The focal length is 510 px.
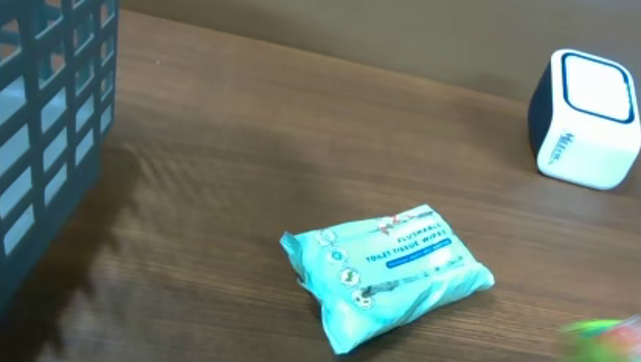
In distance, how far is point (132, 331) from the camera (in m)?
0.265

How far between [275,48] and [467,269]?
0.375 metres

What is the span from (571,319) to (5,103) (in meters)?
0.347

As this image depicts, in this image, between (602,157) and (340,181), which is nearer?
(340,181)

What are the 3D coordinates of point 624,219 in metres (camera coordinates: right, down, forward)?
(0.280, 0.035, 0.443)

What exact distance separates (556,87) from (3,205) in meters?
0.453

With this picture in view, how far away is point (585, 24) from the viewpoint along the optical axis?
1.811 ft

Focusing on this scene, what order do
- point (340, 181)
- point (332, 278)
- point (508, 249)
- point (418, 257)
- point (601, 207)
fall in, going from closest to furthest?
point (332, 278) → point (418, 257) → point (508, 249) → point (340, 181) → point (601, 207)

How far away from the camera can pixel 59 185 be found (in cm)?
28.1

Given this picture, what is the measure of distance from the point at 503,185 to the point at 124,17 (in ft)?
1.438

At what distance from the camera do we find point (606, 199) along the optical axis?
0.464 meters

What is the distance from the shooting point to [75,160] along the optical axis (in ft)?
0.970

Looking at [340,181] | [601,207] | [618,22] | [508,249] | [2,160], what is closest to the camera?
[2,160]

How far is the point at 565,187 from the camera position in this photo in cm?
46.9

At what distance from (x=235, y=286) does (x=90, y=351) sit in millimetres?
84

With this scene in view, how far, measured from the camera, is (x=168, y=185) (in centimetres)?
36.5

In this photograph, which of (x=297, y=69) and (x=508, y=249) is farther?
(x=297, y=69)

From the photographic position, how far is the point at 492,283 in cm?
31.9

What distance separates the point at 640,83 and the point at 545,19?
147 mm

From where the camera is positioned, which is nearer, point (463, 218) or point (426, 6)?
point (463, 218)

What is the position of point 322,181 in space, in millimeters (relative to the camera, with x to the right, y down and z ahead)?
(2, 1, 403)

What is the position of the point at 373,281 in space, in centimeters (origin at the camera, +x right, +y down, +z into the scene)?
(3.1, 5.9, 28.7)

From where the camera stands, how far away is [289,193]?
38.3 centimetres
